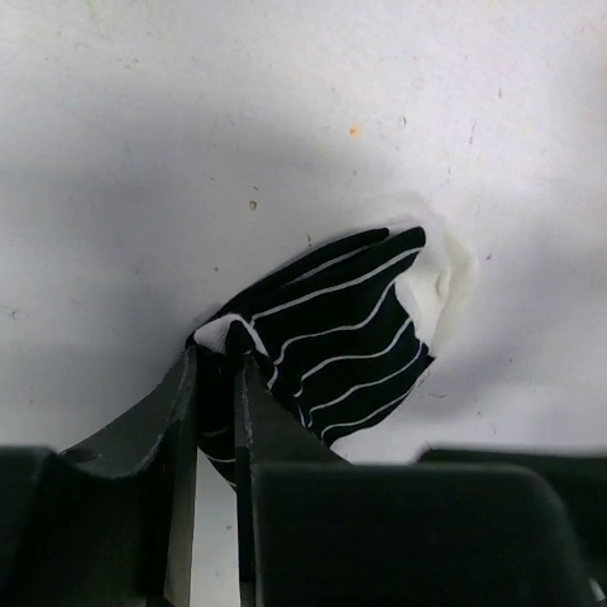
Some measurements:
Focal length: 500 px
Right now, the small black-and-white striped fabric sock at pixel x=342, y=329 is 0.050 m from the gripper tips.
